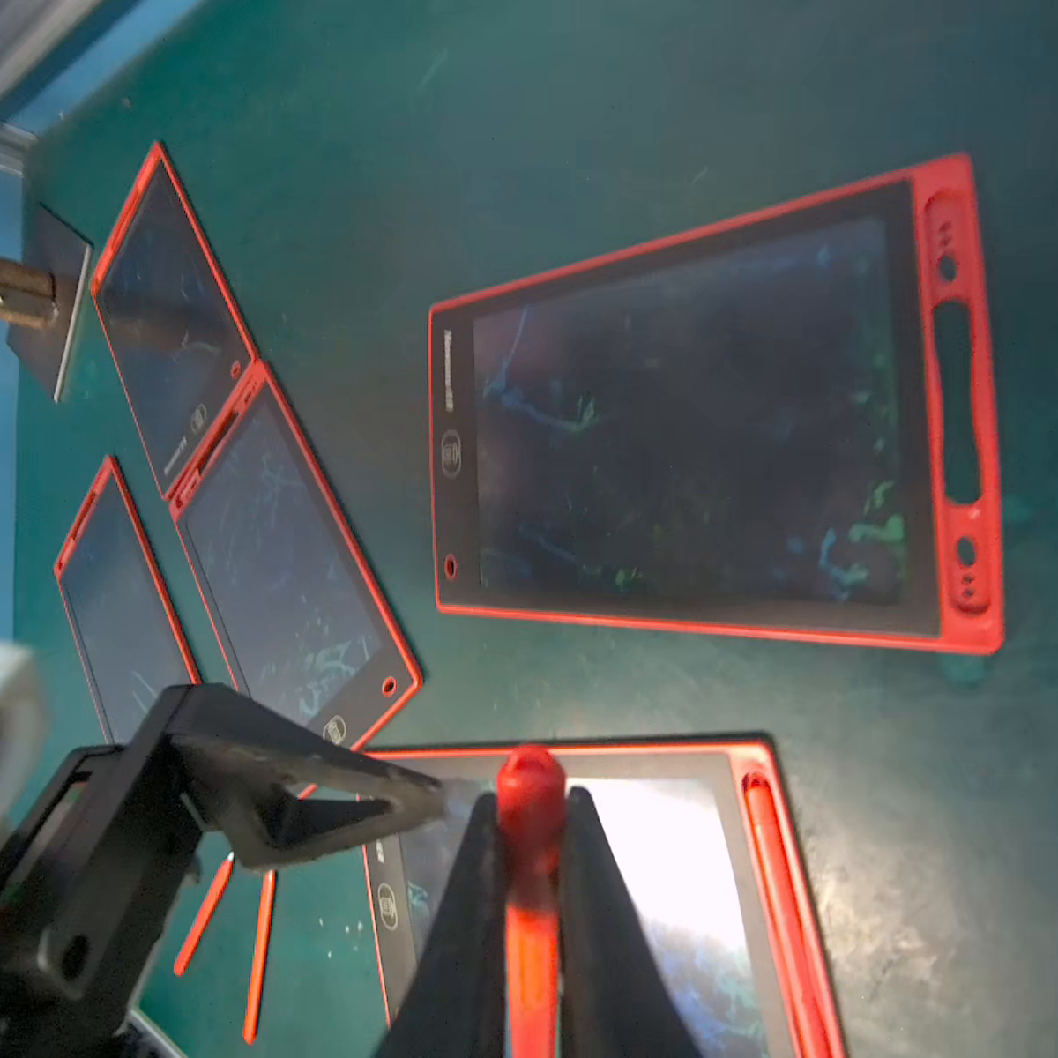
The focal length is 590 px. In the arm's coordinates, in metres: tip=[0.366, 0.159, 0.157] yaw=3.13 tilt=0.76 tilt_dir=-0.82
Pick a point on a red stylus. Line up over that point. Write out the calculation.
Red stylus: pixel (530, 881)
Spot straight below the gripper: (549, 845)
Error right in the picture ≈ 0.000 m
Error up in the picture ≈ -0.003 m
Picture right, in the arm's axes = (cos(yaw), sin(yaw)) = (cos(3.13), sin(3.13)) = (-1.000, 0.012)
Picture up, in the arm's axes = (-sin(yaw), cos(yaw)) = (-0.012, -1.000)
Move = error right * picture right + error up * picture up = 0.000 * (-1.000, 0.012) + (-0.003) * (-0.012, -1.000) = (0.000, 0.003) m
Target = tip + move = (0.366, 0.159) + (0.000, 0.003) = (0.366, 0.162) m
Length of the move = sqrt(0.000^2 + 0.003^2) = 0.003 m
Lined up before the move (within 0.02 m)? 0.003 < 0.02, so yes
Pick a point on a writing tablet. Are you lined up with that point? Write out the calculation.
Writing tablet: pixel (708, 431)
Spot straight below the gripper: (549, 845)
Error right in the picture ≈ -0.015 m, after correcting for the viewing angle (in raw pixels, the point is right of the landing spot)
Error up in the picture ≈ 0.085 m
Picture right, in the arm's axes = (cos(yaw), sin(yaw)) = (cos(3.13), sin(3.13)) = (-1.000, 0.012)
Picture up, in the arm's axes = (-sin(yaw), cos(yaw)) = (-0.012, -1.000)
Move = error right * picture right + error up * picture up = -0.015 * (-1.000, 0.012) + 0.085 * (-0.012, -1.000) = (0.014, -0.085) m
Target = tip + move = (0.366, 0.159) + (0.014, -0.085) = (0.380, 0.074) m
Length of the move = sqrt(0.014^2 + (-0.085)^2) = 0.086 m
Lined up (within 0.02 m)? 0.086 >= 0.02, so no
